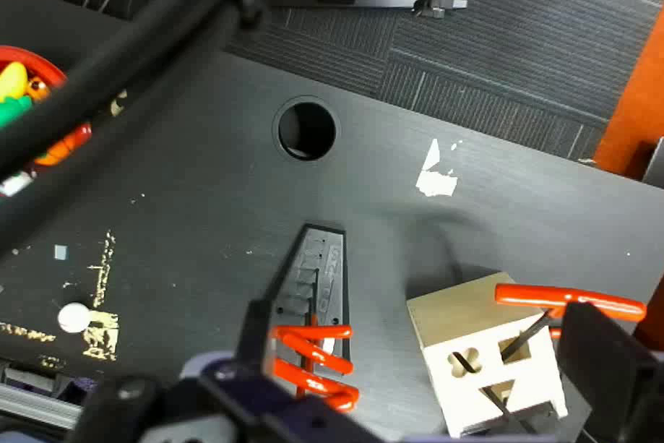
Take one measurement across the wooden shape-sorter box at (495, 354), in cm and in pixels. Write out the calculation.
True size ≈ 14.3 cm
Endpoints: (430, 375), (550, 338)
Size in the image = √((550 − 430)² + (375 − 338)²) = 126 px
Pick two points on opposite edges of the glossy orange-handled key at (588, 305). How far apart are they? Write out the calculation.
True size ≈ 13.5 cm
Endpoints: (495, 297), (646, 310)
Size in the image = √((646 − 495)² + (310 − 297)²) = 152 px
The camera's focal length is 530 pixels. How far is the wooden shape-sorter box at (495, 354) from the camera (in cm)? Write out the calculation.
Depth = focal length × true size / size in the image = 530 × 14.3 / 126 = 60.2 cm
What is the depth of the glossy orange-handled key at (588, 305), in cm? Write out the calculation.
Depth = focal length × true size / size in the image = 530 × 13.5 / 152 = 47.1 cm
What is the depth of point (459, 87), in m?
1.36
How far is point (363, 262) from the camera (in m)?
0.73
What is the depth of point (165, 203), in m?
0.70
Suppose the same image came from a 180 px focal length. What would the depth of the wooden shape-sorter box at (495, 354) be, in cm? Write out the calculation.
Depth = focal length × true size / size in the image = 180 × 14.3 / 126 = 20.4 cm
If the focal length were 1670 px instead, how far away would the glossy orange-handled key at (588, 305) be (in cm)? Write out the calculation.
Depth = focal length × true size / size in the image = 1670 × 13.5 / 152 = 148.3 cm
